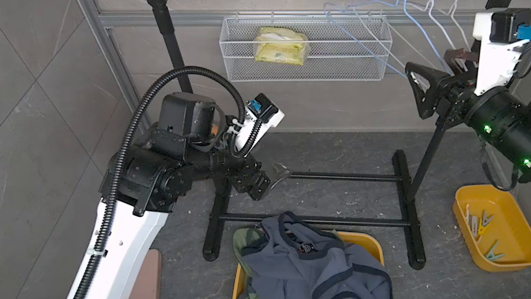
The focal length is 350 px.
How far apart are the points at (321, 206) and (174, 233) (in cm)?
43.2
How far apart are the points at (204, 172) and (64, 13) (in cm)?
66.3
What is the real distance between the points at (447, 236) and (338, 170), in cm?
37.2
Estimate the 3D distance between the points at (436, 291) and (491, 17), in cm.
71.4
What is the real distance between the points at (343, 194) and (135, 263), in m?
0.740
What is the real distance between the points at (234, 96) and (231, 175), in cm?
12.7
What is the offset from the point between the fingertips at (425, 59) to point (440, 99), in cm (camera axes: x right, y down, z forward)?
-0.4, 6.8, -6.3
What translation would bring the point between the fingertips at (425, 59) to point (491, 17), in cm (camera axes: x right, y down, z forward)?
2.8, -1.0, -11.9
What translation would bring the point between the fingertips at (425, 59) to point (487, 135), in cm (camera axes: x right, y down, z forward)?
4.6, 11.4, -7.8
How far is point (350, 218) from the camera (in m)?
1.025
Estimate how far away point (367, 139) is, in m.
1.216
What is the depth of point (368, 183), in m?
1.093
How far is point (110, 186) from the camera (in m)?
0.396
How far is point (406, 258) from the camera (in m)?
0.936
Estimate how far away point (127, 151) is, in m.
0.413
